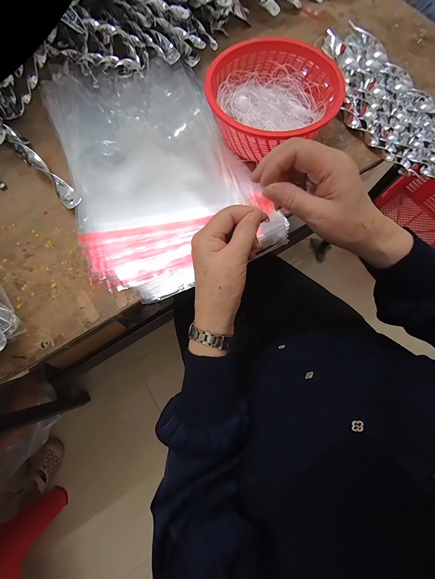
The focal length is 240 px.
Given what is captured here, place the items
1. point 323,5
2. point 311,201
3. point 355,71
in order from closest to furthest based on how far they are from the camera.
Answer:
point 311,201 → point 355,71 → point 323,5

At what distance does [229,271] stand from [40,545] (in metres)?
1.101

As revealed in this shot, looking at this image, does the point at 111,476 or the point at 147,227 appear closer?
the point at 147,227

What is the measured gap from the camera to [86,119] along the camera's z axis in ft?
1.320

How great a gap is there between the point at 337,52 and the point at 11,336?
2.086 feet

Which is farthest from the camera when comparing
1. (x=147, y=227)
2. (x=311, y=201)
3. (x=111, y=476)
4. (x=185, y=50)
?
(x=111, y=476)

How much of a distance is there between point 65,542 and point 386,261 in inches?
48.92

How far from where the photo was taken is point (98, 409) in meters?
1.002

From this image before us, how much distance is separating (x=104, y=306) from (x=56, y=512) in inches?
37.13

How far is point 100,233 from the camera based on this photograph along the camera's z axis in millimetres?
324

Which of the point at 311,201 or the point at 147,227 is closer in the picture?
the point at 311,201

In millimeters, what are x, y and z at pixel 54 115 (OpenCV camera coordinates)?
(-269, -289, 390)

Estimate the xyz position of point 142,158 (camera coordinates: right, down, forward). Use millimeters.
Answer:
(-120, -211, 377)

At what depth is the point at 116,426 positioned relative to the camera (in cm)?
103.2

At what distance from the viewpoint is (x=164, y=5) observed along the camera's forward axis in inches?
14.68

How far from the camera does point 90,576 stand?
81.3cm

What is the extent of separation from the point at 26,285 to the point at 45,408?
61.7cm

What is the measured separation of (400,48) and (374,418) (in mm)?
663

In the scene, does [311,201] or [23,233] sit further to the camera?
[23,233]

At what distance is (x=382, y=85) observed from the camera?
373mm

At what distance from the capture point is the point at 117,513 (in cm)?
93.5

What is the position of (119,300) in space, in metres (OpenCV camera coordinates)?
(-0.130, 0.015, 0.312)

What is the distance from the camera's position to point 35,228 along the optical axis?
1.118 feet
